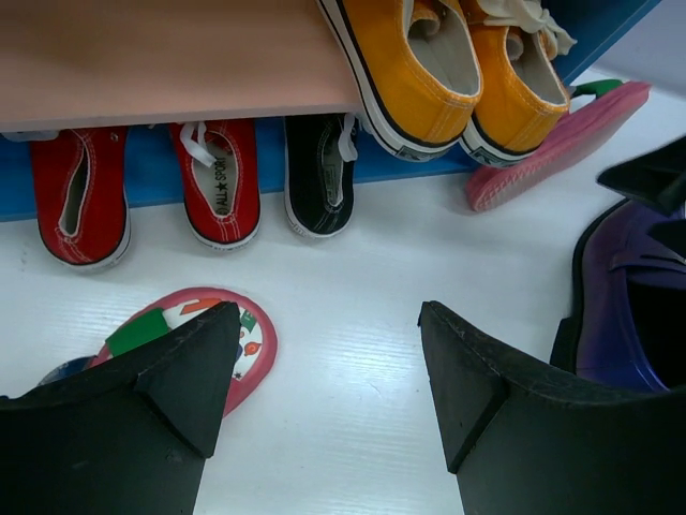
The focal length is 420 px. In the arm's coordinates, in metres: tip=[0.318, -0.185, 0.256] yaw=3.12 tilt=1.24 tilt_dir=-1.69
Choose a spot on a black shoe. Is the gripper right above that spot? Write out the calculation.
Black shoe: pixel (322, 172)
Where the gripper would land: (271, 369)
Gap right in the image: about 0.030 m
Gap up in the image: about 0.159 m
Image right, in the arm's axes = (cos(yaw), sin(yaw)) = (cos(3.12), sin(3.12)) = (-1.000, 0.022)
Image up, in the arm's axes = (-sin(yaw), cos(yaw)) = (-0.022, -1.000)
Move = gap right * image right + gap up * image up = 0.030 * (-1.000, 0.022) + 0.159 * (-0.022, -1.000) = (-0.033, -0.158) m
Target = tip + move = (0.318, -0.185) + (-0.033, -0.158) = (0.285, -0.343) m
Distance to move = sqrt((-0.033)^2 + (-0.158)^2) = 0.161 m
Lined up (within 0.02 m)? 0.161 >= 0.02, so no
